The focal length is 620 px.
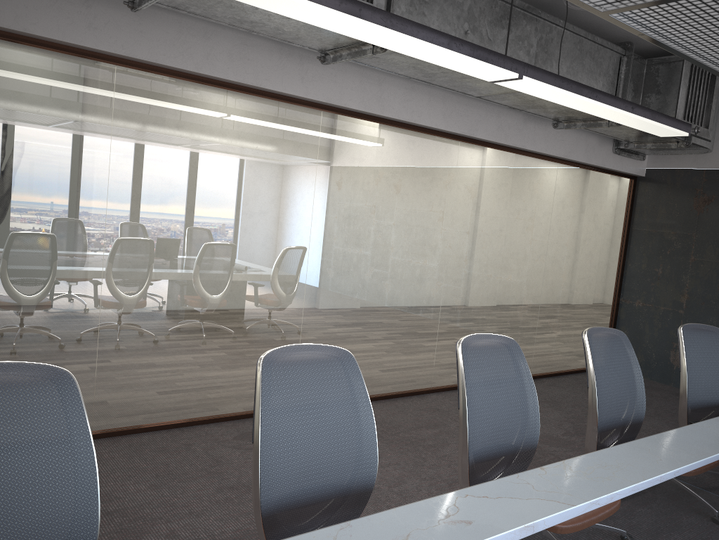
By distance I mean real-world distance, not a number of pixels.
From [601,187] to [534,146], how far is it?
1.53m

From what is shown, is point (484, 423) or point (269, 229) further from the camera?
point (269, 229)

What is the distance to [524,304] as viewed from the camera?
22.0 ft

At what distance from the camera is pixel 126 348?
13.6ft

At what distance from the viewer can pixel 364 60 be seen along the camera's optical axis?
4.27 meters

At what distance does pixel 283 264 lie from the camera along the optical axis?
479 cm

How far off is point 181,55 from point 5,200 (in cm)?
137

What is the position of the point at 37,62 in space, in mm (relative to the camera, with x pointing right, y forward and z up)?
(-1860, 3597, 1199)

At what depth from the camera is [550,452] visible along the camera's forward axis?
4707 mm

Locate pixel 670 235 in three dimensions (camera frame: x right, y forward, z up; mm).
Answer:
(3686, 7370, 403)

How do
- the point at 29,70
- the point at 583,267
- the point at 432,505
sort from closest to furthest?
the point at 432,505, the point at 29,70, the point at 583,267

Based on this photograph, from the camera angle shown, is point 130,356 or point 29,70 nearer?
point 29,70

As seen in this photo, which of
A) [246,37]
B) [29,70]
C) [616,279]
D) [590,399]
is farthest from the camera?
[616,279]

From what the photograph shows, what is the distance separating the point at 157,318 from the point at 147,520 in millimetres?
1473

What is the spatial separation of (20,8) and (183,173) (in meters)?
1.30

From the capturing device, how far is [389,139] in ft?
17.3

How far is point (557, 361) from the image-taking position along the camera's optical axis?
23.8 ft

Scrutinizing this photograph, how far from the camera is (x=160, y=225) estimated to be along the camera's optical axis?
4.17 metres

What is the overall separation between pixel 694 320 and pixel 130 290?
6.16 meters

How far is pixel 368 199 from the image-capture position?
205 inches

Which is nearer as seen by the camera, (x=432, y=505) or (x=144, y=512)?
(x=432, y=505)

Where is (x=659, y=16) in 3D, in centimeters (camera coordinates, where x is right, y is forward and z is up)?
(89, 185, 75)

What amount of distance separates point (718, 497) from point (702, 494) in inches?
2.2
